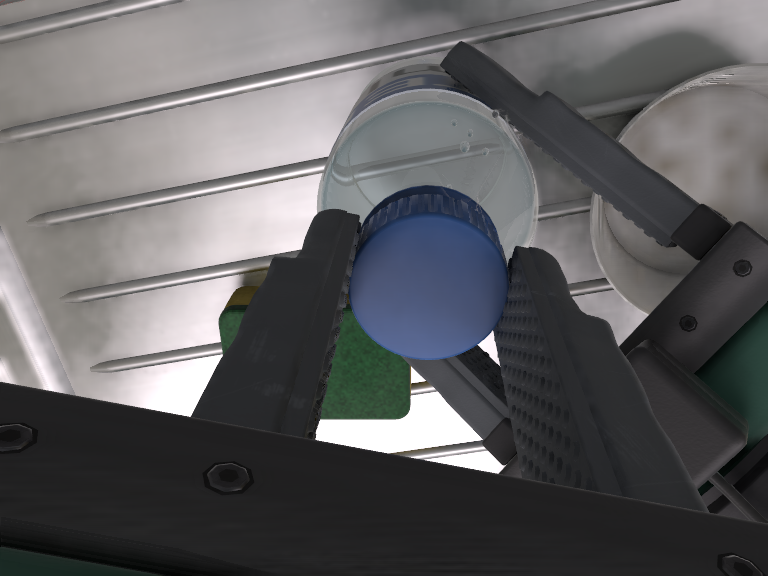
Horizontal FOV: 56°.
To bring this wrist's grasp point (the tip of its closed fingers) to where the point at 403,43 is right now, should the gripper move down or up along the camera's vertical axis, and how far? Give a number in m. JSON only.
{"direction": "up", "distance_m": 0.108}

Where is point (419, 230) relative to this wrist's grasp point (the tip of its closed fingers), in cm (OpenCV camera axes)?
(-0.3, -0.9, -1.6)

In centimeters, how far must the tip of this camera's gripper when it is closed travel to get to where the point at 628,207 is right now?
7.5

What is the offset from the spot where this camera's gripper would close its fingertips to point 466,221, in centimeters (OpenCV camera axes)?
(0.8, -1.1, -1.7)

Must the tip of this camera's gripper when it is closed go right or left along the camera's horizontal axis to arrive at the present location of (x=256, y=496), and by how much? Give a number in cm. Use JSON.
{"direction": "left", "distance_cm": 2.3}

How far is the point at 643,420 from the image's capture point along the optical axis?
11.3cm

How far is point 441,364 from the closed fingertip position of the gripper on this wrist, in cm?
7.4

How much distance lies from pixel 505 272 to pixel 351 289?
0.038 meters

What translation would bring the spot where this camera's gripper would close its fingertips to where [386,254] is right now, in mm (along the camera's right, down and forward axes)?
(-11, -4, -13)

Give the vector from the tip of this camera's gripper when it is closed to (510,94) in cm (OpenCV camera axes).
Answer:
(3.0, -5.9, 5.0)

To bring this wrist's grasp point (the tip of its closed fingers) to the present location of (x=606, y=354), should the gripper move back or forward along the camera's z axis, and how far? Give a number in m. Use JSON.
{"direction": "back", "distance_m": 0.054}

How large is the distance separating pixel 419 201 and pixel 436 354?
0.039m

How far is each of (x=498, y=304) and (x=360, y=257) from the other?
0.036 meters

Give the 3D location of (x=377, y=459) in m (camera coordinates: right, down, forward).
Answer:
(-0.001, 0.018, 0.075)

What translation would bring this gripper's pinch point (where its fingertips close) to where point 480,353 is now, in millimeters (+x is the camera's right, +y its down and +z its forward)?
(24, 28, 79)

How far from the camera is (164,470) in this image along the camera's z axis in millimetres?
67

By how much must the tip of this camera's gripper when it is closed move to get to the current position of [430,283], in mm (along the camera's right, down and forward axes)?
(0, 3, -11)

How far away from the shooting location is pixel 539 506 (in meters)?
0.073

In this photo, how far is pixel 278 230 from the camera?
0.370m

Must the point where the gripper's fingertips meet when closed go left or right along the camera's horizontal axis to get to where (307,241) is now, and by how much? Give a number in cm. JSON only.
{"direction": "left", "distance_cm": 2.8}
